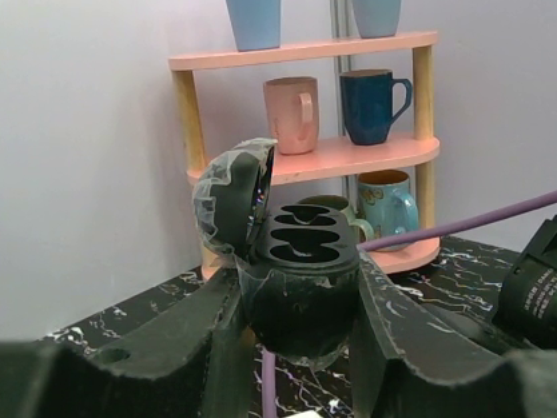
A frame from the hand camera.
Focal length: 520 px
1. distance camera point (247, 281)
Use a full sentence.
The range from the camera to point (247, 281) is 11.2 centimetres.
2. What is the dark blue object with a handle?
It is a mug.
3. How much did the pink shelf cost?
I can't tell the shelf's price from the photo.
4. From this vantage point, how far off is the spot @ (299, 270)? Use a full sentence.
The camera's distance to the spot @ (299, 270) comes out to 10.7 centimetres.
5. What is the distance between the spot @ (299, 270) and point (358, 290), measured point to point? Use a full sentence.
As the crow flies, the spot @ (299, 270) to point (358, 290) is 1.4 centimetres.
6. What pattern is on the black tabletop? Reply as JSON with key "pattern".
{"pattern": "white marble-like veins"}
7. Point (350, 330) vs point (54, 74): is the first one nearer the camera? Reply YES or NO.
YES
